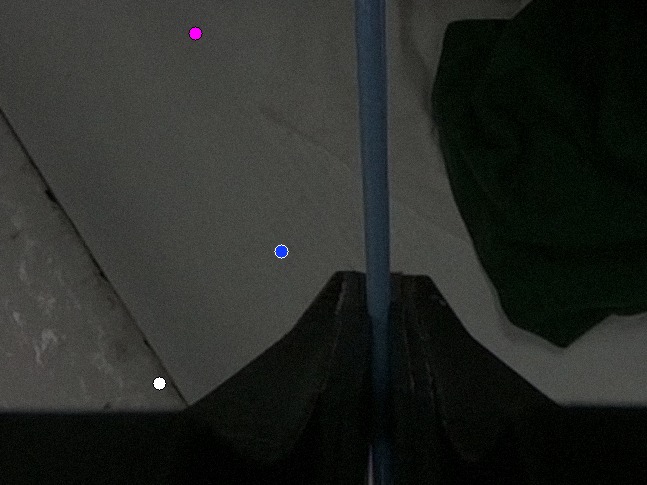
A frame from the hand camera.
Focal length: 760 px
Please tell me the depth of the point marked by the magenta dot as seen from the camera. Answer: That's 40.8 cm.
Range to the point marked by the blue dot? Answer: I'd say 38.6 cm.
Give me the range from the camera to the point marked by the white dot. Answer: I'd estimate 39.0 cm.
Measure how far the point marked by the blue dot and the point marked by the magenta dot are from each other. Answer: Roughly 13.0 cm.
